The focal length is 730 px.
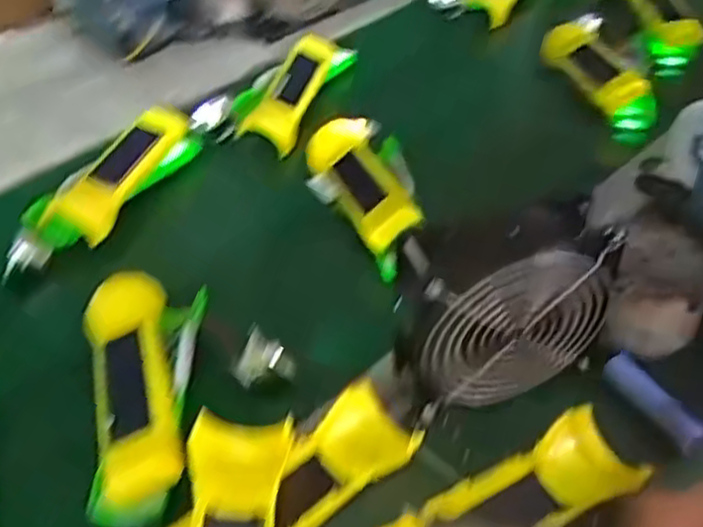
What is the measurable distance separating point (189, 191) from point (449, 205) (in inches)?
19.68

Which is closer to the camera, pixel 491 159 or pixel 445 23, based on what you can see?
pixel 445 23

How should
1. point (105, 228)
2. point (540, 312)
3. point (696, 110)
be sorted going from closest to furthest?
point (540, 312), point (696, 110), point (105, 228)

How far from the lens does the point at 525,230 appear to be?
40.4 centimetres

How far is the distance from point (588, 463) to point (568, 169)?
2.301 ft

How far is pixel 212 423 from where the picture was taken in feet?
1.297

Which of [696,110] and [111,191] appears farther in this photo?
[111,191]

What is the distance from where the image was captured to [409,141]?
1.052 meters

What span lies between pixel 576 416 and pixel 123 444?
9.87 inches

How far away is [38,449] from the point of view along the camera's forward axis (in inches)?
18.34

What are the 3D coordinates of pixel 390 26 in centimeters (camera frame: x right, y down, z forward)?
(4.8, -29.0, 89.4)

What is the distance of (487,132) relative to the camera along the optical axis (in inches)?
39.43

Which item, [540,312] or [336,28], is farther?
[336,28]

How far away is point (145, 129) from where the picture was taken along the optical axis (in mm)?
661

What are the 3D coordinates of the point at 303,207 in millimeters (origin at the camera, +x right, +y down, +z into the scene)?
(-50, -59, 767)

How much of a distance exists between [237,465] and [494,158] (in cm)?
76.4

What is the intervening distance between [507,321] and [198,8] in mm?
729

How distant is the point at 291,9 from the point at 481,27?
0.235 m

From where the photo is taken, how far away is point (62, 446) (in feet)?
1.582

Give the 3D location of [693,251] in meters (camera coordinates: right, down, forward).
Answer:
(0.219, -0.008, 0.469)

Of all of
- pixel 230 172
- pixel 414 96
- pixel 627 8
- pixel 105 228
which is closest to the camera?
pixel 105 228

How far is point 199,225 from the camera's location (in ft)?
2.654

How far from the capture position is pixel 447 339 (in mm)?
397
